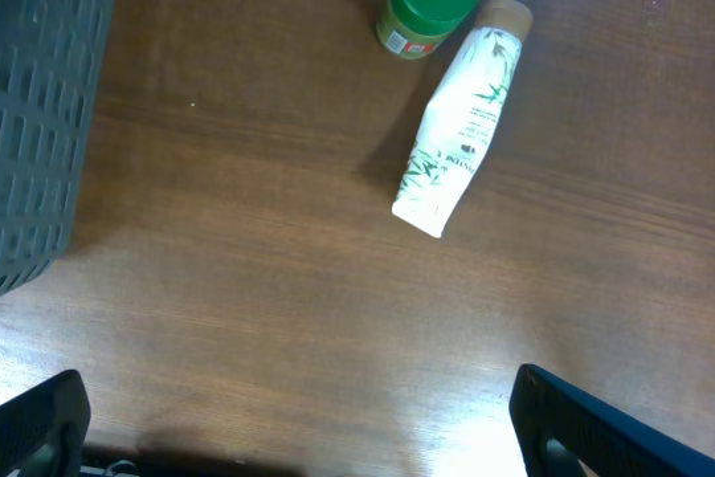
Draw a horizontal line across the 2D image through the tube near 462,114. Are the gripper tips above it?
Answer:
no
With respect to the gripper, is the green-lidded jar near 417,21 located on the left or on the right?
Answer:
right
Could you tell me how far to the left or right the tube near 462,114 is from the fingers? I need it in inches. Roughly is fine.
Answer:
6 right
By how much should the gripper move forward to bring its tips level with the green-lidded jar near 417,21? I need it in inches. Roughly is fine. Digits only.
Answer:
12
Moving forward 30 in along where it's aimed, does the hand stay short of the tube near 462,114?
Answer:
no
